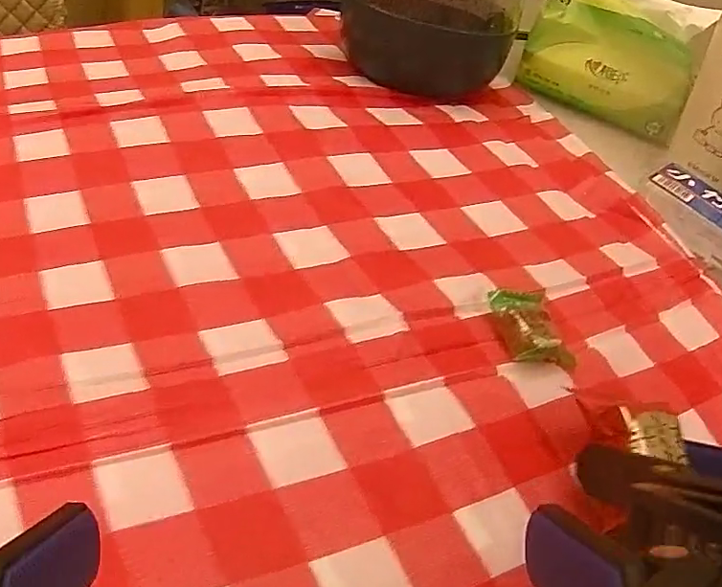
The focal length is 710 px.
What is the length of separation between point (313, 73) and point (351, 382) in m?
0.289

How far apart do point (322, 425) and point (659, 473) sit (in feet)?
0.395

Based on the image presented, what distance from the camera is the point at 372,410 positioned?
26.7cm

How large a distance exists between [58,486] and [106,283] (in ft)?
0.338

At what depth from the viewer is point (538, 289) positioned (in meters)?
0.346

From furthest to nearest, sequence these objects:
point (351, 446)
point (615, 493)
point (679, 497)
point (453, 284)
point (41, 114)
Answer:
point (41, 114) → point (453, 284) → point (351, 446) → point (615, 493) → point (679, 497)

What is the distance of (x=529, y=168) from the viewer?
442mm

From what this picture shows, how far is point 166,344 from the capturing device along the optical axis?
27.1 centimetres

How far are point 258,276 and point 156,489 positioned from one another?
0.396 ft

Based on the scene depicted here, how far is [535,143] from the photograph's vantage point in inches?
18.46

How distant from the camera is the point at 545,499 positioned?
25.2 centimetres

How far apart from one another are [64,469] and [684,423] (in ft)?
0.849

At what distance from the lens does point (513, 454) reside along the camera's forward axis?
26.5cm

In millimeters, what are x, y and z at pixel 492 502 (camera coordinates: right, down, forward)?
(48, 75, 247)

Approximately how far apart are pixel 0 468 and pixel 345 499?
119 millimetres

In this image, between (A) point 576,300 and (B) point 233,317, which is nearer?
(B) point 233,317

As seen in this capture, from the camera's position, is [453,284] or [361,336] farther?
[453,284]

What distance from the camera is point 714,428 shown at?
0.984 ft

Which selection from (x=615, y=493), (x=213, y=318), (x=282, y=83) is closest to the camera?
(x=615, y=493)

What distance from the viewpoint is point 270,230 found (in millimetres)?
345

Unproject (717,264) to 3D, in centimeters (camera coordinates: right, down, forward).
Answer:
(22.1, -2.0, 40.4)

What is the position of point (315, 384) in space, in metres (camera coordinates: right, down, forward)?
(-0.017, 0.035, 0.272)

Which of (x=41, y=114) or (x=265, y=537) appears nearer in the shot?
(x=265, y=537)
